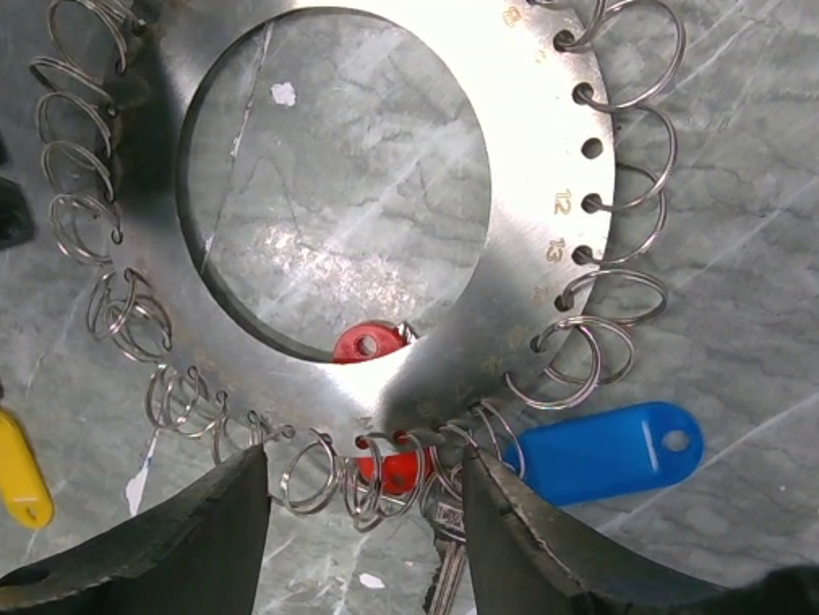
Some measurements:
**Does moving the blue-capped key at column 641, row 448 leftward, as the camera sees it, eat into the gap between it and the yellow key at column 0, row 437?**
yes

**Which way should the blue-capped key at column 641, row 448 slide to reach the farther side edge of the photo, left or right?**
left

